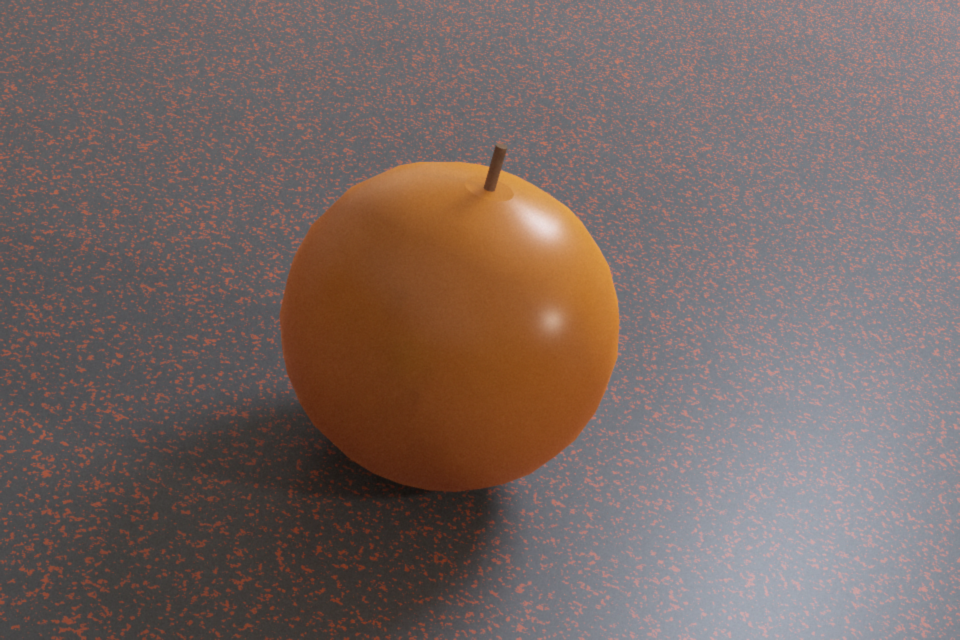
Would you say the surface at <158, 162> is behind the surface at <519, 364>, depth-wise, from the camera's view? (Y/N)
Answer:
Y
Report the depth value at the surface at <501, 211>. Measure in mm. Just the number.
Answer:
325
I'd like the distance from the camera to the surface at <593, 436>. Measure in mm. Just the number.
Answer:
389
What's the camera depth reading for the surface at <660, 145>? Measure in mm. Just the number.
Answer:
563
